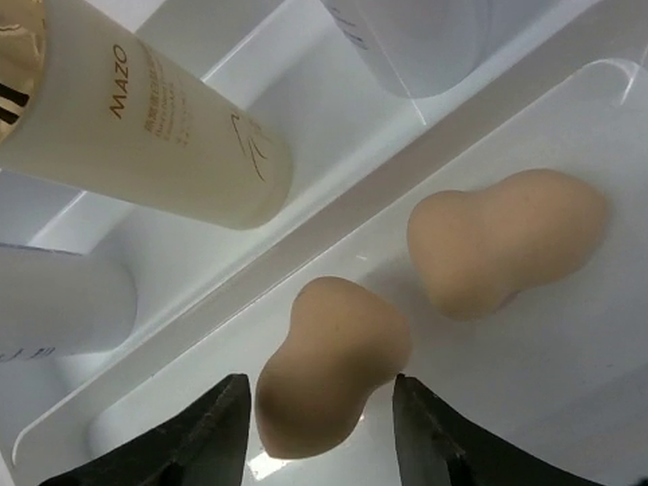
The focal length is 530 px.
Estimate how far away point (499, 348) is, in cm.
17.3
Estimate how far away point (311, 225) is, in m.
0.170
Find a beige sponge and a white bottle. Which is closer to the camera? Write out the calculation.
Beige sponge: pixel (331, 362), depth: about 13.8 cm
White bottle: pixel (2, 302), depth: about 17.2 cm
Comparison: 13.8 < 17.2
Closer: beige sponge
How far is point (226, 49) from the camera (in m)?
0.210
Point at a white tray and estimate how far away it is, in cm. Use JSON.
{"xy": [472, 120], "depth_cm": 16.0}
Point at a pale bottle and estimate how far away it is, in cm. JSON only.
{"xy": [136, 120], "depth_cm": 12.4}
